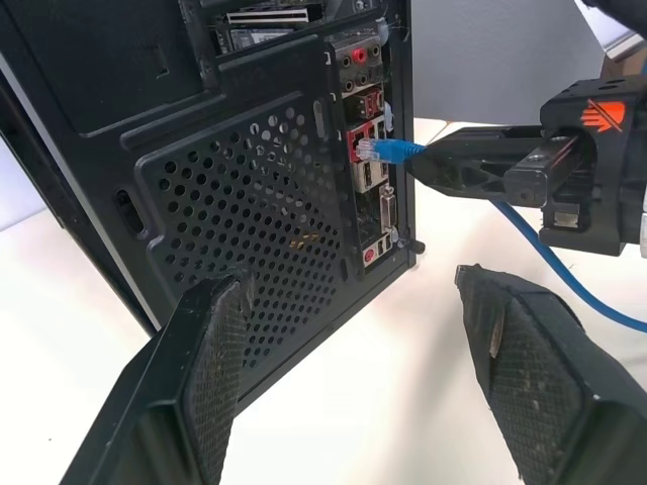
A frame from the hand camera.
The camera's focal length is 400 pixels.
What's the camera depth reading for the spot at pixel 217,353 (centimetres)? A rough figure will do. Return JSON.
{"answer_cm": 8}
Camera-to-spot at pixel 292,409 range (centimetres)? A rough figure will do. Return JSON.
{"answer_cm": 24}
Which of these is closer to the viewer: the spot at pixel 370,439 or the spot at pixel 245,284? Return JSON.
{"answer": "spot at pixel 245,284"}
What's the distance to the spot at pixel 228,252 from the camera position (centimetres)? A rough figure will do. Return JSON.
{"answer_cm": 19}
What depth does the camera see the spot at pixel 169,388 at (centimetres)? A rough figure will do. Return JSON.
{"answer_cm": 6}
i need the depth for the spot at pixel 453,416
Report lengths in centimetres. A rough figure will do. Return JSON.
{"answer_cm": 22}
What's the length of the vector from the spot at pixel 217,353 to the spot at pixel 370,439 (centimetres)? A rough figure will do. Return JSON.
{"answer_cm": 17}
